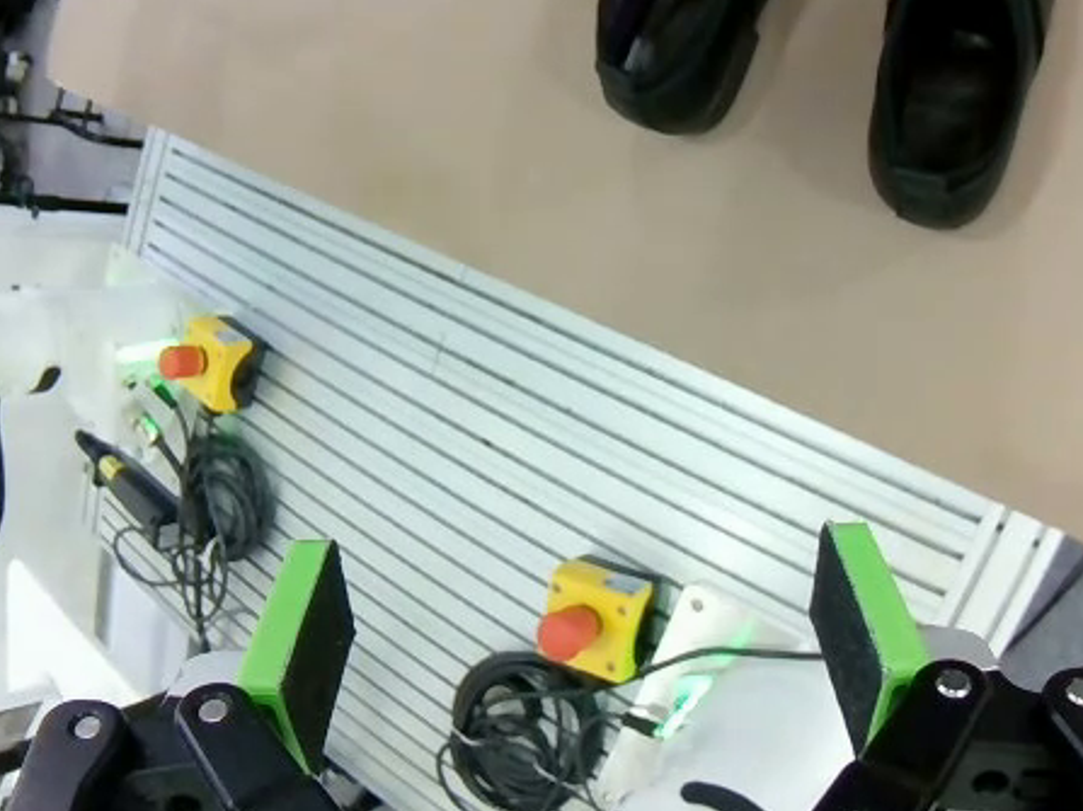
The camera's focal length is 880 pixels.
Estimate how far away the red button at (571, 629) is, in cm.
65.3
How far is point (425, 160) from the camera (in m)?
0.622
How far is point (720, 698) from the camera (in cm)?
58.7
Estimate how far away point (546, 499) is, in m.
0.735
